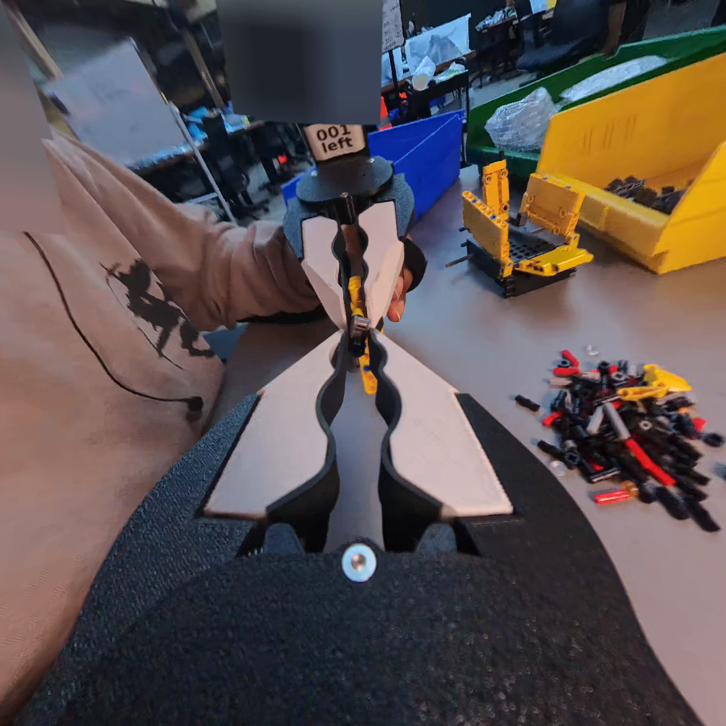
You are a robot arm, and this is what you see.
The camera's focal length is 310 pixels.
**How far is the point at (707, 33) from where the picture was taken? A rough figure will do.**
42 cm.

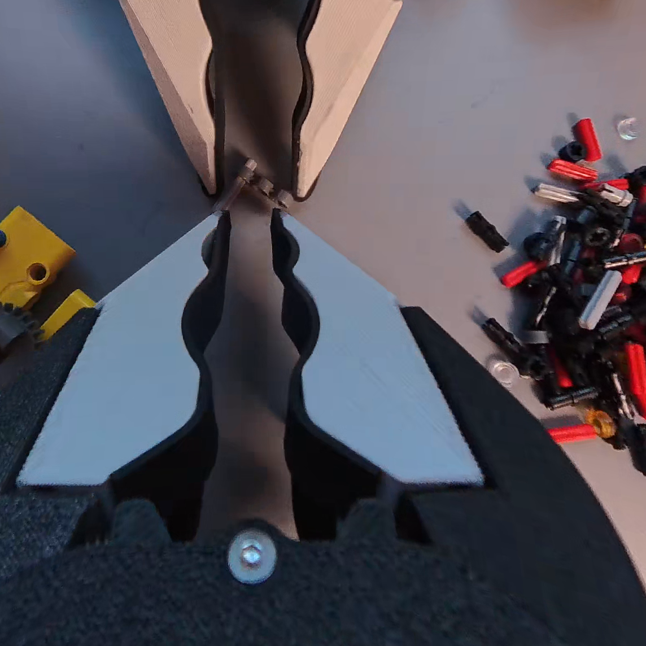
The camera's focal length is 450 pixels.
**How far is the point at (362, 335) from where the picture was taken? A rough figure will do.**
9 cm.

